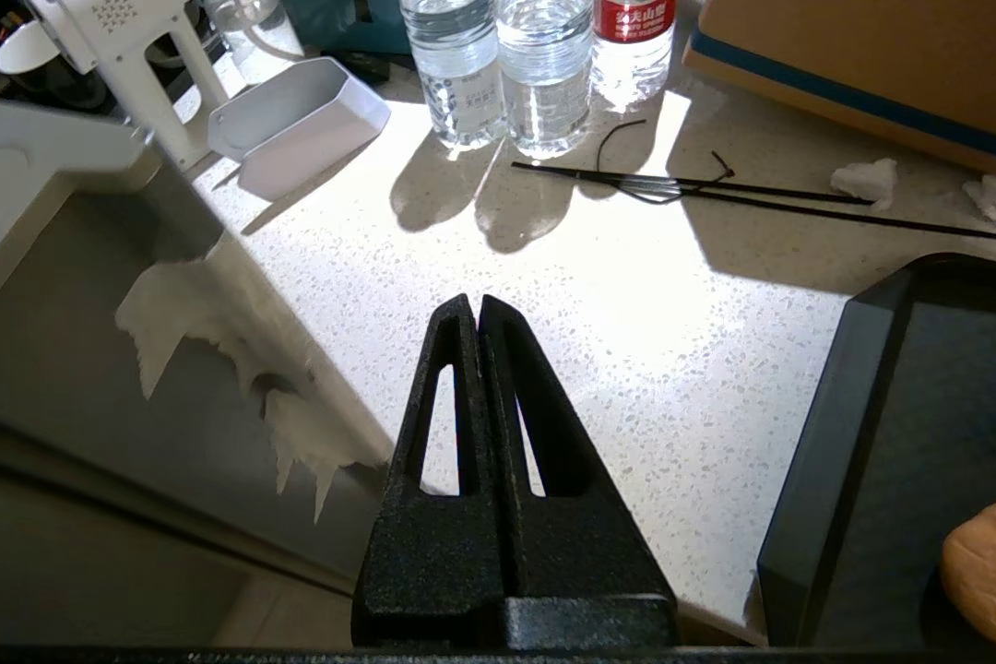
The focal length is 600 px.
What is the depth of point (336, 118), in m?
0.53
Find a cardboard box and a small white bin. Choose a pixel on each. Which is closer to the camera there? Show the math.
Cardboard box: at (847, 64), depth ≈ 39.0 cm
Small white bin: at (294, 121), depth ≈ 55.7 cm
Depths: 39.0 < 55.7
Closer: cardboard box
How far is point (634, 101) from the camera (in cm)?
50.7
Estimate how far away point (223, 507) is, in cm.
18.4
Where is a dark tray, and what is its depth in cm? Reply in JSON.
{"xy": [895, 444], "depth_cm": 33.8}
